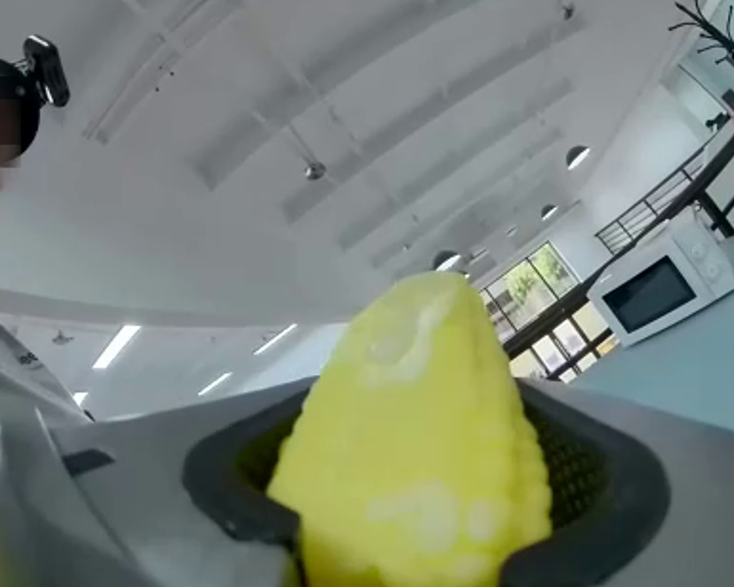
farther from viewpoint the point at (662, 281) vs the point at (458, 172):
The point at (458, 172)
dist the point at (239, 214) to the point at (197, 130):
1.19 m
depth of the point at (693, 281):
0.50 m
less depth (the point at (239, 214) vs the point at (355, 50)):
The point at (355, 50)
